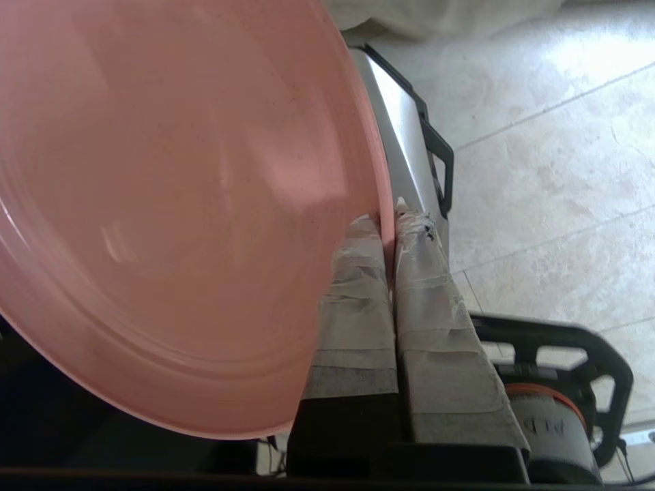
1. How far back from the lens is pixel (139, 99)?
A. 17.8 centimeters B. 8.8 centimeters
A
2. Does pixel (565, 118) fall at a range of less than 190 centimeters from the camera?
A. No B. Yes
B
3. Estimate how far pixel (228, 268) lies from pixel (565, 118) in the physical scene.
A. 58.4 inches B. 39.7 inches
B
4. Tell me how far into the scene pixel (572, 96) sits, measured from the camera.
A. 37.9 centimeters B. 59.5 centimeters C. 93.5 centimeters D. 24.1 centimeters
C
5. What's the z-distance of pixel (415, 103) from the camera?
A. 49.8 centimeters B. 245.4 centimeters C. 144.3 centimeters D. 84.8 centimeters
D
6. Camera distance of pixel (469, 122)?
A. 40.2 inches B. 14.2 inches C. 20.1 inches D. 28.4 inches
A
